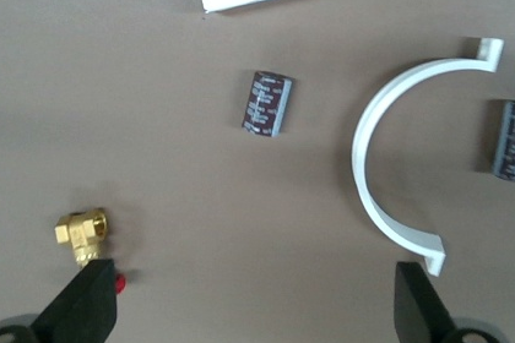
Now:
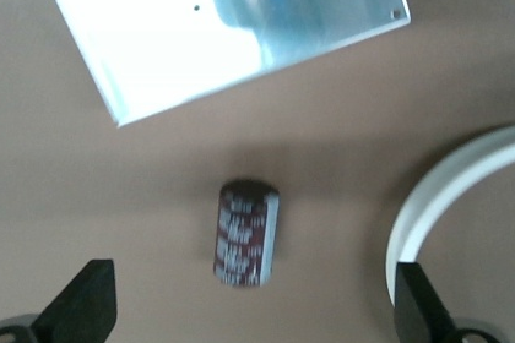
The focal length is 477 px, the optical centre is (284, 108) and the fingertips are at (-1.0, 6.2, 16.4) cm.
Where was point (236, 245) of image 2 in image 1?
[261, 104]
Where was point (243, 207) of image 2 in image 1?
[269, 80]
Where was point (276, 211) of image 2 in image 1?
[289, 88]
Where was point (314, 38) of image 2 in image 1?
out of view
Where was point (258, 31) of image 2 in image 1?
out of view
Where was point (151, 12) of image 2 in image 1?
out of view
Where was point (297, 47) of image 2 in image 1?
out of view
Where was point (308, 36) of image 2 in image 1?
out of view
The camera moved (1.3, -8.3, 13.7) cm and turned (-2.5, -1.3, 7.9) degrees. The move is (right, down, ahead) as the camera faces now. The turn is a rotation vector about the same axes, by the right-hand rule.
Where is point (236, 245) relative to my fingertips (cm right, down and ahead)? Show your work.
Match in image 1: (261, 104)
Lens distortion: small
Without the rotation = (261, 104) rotated by (2.5, 1.3, -7.9) degrees = (270, 86)
Parallax in y = 86 - 245 = -159 px
Pixels from centre = 86 - 108 = -22 px
Depth = (focal length * move down - pixels from centre * move ahead) / parallax = (477 * (-8.3) - (-22) * 13.7) / (-159) = (-3959.1 - (-301.4)) / (-159) = -3657.7 / (-159) = 23.0 cm
Right of the camera = (x - centre x) * depth / focal length = (236 - 284) * 23.0 / 477 = -2.3 cm
Down from the camera = (y - centre y) * depth / focal length = (245 - 108) * 23.0 / 477 = 6.6 cm
From the fingertips = (right, down, depth) - fingertips = (-2.3, 6.6, 23.0) - (-1.0, 6.2, 16.4) = (-1.3, 0.4, 6.6) cm
Between the fingers? no
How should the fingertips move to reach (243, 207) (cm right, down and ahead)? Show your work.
Match in image 1: (269, 80)
Lens distortion: small
Without the rotation = (269, 80) rotated by (2.5, 1.3, -7.9) degrees = (275, 61)
Parallax in y = 61 - 207 = -146 px
Pixels from centre = 61 - 108 = -47 px
Depth = (focal length * move down - pixels from centre * move ahead) / parallax = (477 * (-8.3) - (-47) * 13.7) / (-146) = (-3959.1 - (-643.9)) / (-146) = -3315.2 / (-146) = 22.7 cm
Right of the camera = (x - centre x) * depth / focal length = (243 - 284) * 22.7 / 477 = -2.0 cm
Down from the camera = (y - centre y) * depth / focal length = (207 - 108) * 22.7 / 477 = 4.7 cm
From the fingertips = (right, down, depth) - fingertips = (-2.0, 4.7, 22.7) - (-1.0, 6.2, 16.4) = (-1.0, -1.5, 6.3) cm
Between the fingers? no
